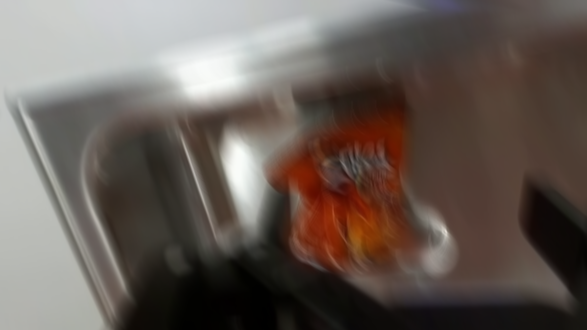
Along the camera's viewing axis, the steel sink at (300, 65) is 25cm out.
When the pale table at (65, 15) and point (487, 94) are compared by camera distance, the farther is point (487, 94).
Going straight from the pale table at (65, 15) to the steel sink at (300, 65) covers 15cm.
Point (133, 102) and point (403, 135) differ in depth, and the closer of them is point (133, 102).
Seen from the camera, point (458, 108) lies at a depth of 35cm.
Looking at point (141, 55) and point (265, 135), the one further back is point (265, 135).
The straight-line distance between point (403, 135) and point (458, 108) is 5cm.
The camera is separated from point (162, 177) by 38cm.
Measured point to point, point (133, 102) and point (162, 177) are 11cm apart.
